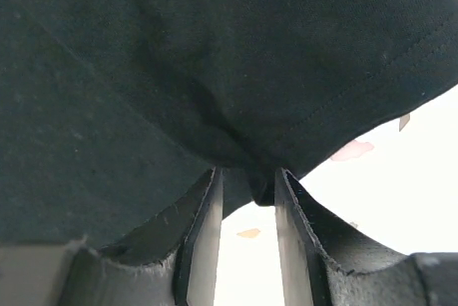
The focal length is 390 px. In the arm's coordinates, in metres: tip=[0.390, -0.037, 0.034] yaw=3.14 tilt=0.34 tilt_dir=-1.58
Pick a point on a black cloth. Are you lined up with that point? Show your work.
Black cloth: at (128, 38)
Where the gripper would land: (247, 158)
Offset right in the picture ≈ -0.041 m
Offset up in the picture ≈ 0.049 m
Picture right, in the arm's axes = (cos(yaw), sin(yaw)) = (cos(3.14), sin(3.14)) = (-1.000, 0.002)
Picture up, in the arm's axes = (-sin(yaw), cos(yaw)) = (-0.002, -1.000)
Move = offset right × picture right + offset up × picture up = -0.041 × (-1.000, 0.002) + 0.049 × (-0.002, -1.000) = (0.041, -0.049) m
Goal = tip + move = (0.390, -0.037) + (0.041, -0.049) = (0.431, -0.086) m
Distance to move = √(0.041² + (-0.049)²) = 0.064 m
Lined up (within 0.02 m)? 0.064 ≥ 0.02, so no
